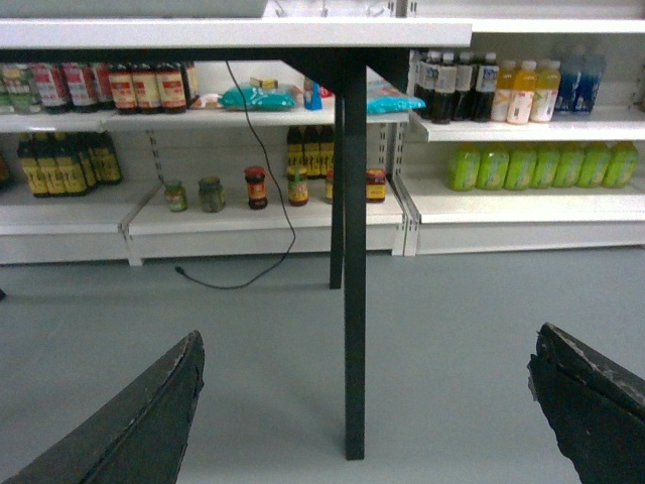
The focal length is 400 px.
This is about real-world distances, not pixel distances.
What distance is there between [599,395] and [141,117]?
1365mm

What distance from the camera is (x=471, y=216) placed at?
1.371 meters

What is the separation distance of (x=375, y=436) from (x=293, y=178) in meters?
0.853

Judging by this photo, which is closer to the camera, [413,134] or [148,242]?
[148,242]

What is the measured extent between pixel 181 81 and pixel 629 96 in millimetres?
1690

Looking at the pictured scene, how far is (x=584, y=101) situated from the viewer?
147.1cm

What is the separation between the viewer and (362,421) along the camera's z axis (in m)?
0.783

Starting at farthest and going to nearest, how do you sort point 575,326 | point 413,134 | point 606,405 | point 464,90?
point 413,134 > point 464,90 > point 575,326 > point 606,405

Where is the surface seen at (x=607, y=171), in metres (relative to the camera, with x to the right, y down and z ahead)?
(1.069, -0.296, 1.544)

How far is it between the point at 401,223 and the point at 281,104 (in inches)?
21.70

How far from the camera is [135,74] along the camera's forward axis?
3.875 feet

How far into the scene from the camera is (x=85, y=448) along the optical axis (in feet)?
0.211

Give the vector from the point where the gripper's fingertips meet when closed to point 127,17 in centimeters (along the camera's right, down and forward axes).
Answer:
(-25.2, -30.0, 37.9)

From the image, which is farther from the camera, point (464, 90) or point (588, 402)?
point (464, 90)

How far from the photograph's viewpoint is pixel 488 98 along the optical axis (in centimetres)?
133.9

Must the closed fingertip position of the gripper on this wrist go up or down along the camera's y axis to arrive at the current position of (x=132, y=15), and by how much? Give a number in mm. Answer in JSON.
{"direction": "up", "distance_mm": 303}

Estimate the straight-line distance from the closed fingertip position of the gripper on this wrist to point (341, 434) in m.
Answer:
0.842

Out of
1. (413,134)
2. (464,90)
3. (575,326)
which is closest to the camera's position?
(575,326)

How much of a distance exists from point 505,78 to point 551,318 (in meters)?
0.787

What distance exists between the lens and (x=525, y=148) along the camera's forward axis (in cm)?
146.6

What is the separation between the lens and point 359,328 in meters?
0.733

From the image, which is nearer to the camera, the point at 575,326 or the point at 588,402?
the point at 588,402

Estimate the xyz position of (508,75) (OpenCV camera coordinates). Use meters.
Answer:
(0.588, -0.573, 1.322)

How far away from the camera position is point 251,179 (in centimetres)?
134.7

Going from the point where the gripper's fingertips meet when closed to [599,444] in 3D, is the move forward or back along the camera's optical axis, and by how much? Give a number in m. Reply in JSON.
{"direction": "back", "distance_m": 0.023}

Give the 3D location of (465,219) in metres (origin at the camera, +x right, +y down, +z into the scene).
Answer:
(0.461, -0.100, 1.375)

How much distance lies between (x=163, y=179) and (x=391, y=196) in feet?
3.072
